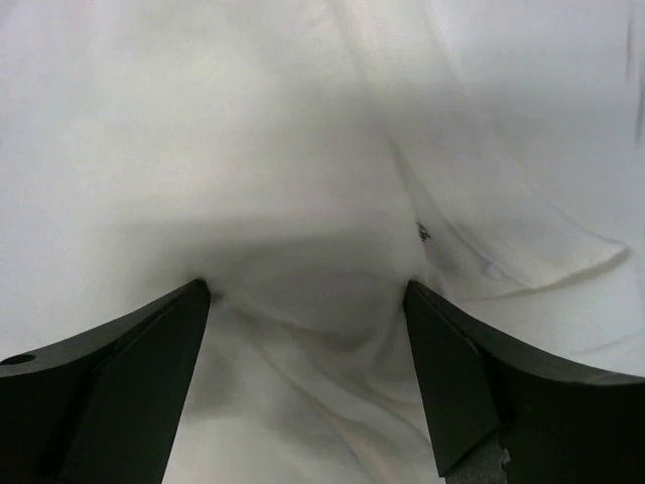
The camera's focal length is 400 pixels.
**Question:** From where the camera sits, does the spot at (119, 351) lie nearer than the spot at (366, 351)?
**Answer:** Yep

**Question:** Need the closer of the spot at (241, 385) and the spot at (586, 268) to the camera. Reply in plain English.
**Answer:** Looking at the spot at (241, 385) and the spot at (586, 268), the camera sits closer to the spot at (586, 268).

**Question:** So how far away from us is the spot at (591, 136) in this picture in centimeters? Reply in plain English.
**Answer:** From the look of it, the spot at (591, 136) is 12.8 centimetres from the camera.

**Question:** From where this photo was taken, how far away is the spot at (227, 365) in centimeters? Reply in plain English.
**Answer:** The picture puts the spot at (227, 365) at a depth of 16.6 centimetres.

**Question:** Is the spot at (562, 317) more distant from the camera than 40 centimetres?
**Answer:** Nope

